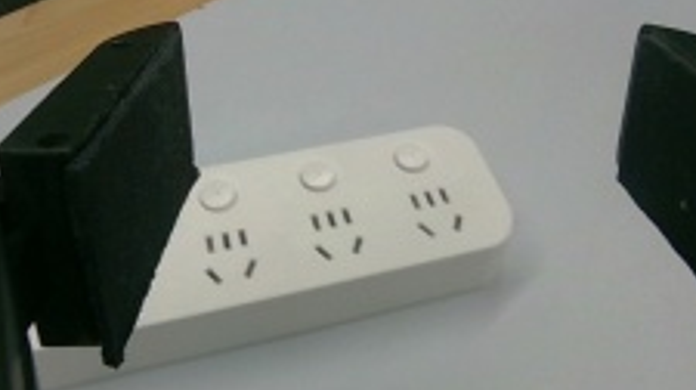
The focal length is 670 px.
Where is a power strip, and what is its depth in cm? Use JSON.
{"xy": [329, 230], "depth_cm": 26.9}
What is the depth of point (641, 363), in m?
0.267
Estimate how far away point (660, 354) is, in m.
0.270
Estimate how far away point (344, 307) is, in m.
0.266
